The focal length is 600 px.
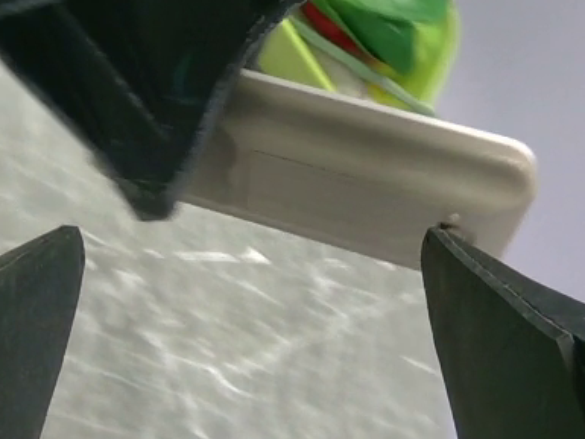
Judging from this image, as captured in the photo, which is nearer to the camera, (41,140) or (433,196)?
(433,196)

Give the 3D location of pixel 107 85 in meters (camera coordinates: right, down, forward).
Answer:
(-0.046, -0.033, 0.145)

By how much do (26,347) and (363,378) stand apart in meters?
0.55

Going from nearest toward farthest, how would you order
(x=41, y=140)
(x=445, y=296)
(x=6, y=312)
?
(x=6, y=312), (x=445, y=296), (x=41, y=140)

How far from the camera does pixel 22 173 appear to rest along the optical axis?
39.9 cm

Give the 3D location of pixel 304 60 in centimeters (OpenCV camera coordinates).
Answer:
(1.0, -13.5, 49.8)

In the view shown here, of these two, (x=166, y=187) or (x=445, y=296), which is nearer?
(x=445, y=296)

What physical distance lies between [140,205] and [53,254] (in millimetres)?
47

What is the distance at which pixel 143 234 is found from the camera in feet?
1.52

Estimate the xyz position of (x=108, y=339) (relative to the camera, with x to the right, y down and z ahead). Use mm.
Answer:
(-133, 86, 435)

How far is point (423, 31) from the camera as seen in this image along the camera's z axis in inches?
22.85

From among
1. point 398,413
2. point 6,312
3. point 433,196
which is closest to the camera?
point 6,312

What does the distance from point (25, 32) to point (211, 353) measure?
1.296 feet

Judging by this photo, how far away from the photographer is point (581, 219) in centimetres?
65.3

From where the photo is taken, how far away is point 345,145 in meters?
0.16

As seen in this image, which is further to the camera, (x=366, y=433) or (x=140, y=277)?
(x=366, y=433)

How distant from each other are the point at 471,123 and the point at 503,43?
0.347 ft

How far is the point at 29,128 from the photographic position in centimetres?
40.4

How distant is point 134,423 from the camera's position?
444 millimetres

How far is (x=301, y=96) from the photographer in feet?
0.53

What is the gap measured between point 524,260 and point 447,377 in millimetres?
612

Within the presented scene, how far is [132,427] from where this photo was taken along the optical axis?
0.44m

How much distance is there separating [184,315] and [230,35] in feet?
1.25
